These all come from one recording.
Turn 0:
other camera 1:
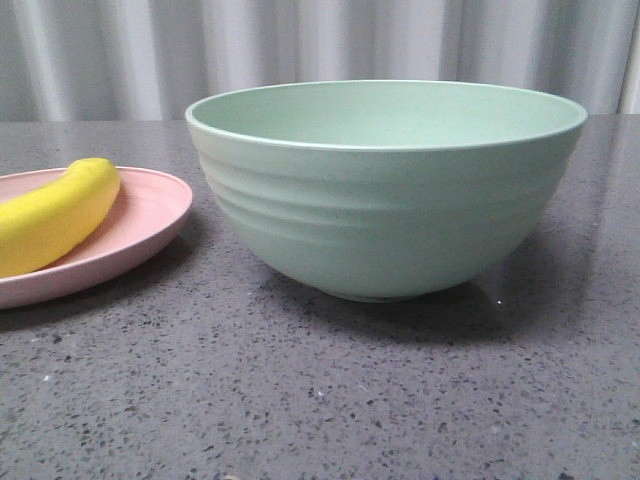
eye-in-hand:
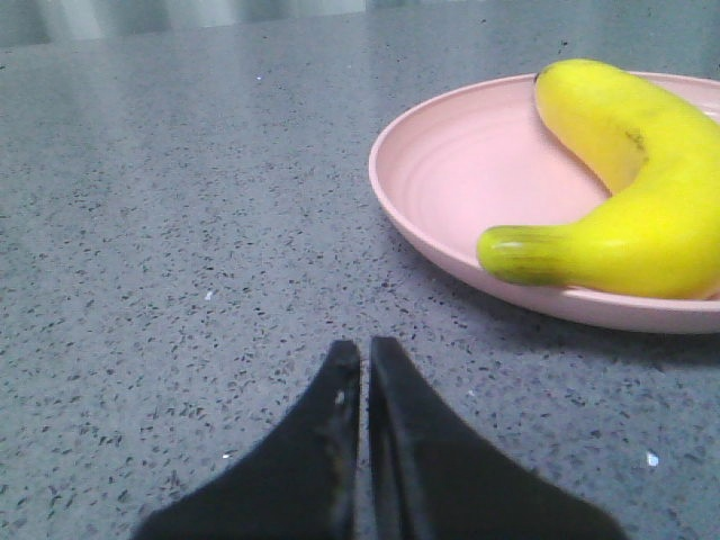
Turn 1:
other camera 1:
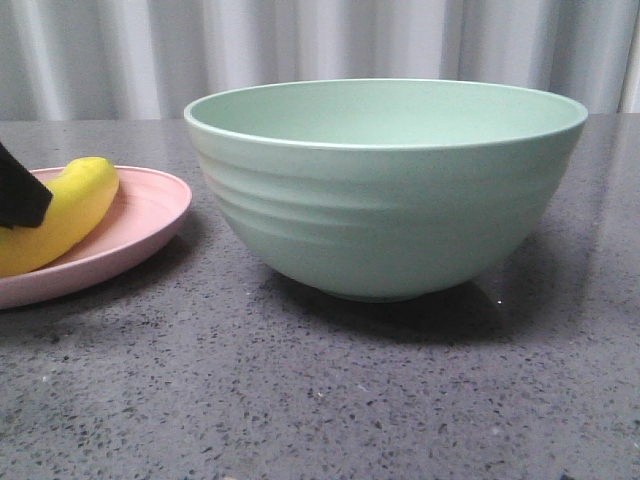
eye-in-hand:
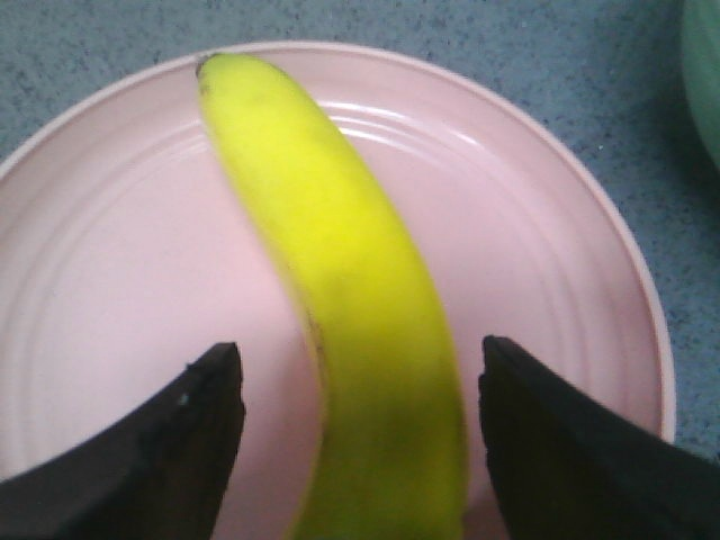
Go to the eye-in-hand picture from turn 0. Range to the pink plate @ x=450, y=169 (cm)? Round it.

28 centimetres

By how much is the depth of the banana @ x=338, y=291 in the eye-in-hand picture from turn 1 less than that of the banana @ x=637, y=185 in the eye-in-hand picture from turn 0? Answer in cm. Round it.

5 centimetres

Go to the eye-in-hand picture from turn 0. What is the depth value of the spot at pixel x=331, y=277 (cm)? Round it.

22 centimetres

